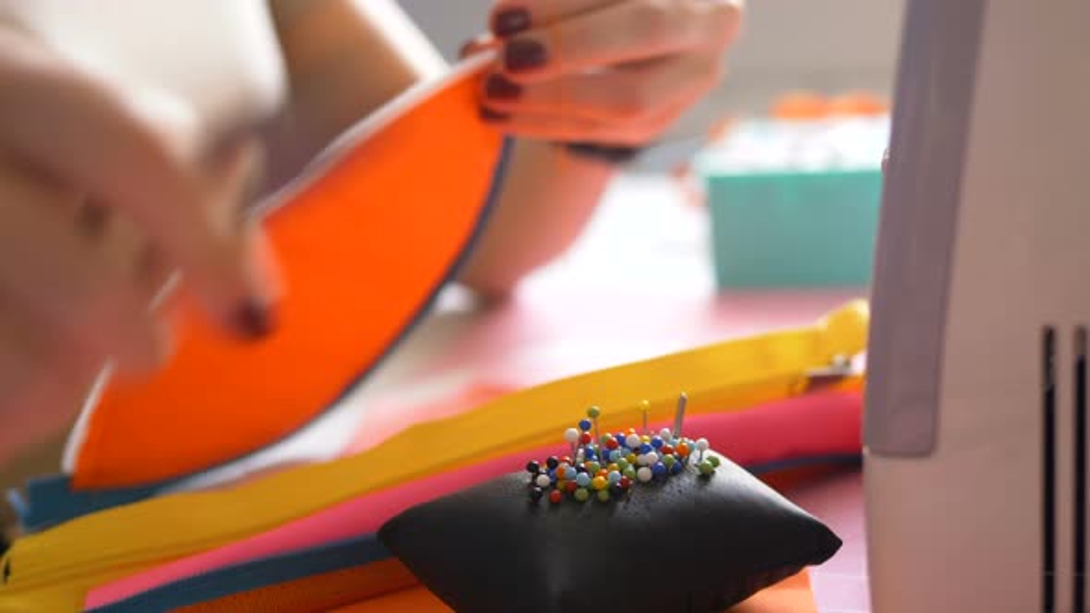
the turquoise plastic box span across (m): 0.12
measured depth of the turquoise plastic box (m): 1.44
